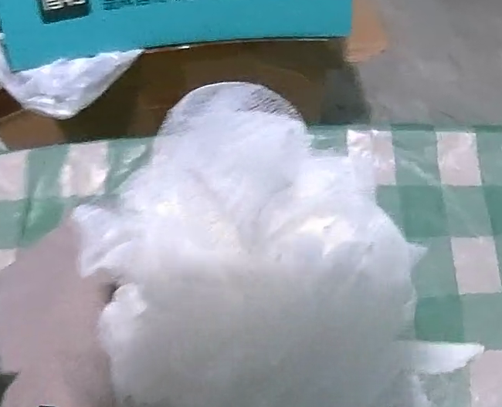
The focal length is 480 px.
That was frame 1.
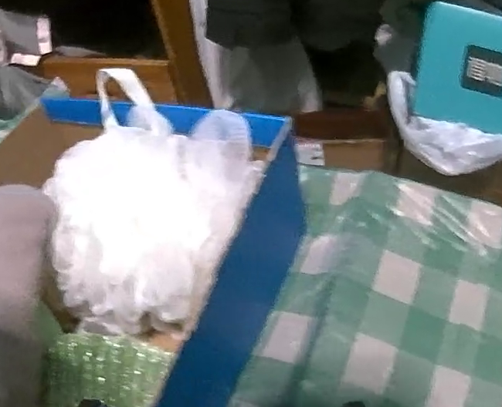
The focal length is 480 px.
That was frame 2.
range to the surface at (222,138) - 28.8 centimetres
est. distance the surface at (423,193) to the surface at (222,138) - 17.3 centimetres
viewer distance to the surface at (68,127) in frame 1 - 54.8 centimetres
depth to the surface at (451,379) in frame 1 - 23.3 centimetres
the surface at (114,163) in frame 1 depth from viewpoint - 29.3 centimetres
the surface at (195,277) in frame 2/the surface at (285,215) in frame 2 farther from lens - the surface at (285,215) in frame 2
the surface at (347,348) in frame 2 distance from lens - 29.3 centimetres
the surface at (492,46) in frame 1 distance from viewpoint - 94.7 centimetres
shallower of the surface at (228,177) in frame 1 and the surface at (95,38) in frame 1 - the surface at (228,177) in frame 1
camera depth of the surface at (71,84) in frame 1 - 44.7 centimetres
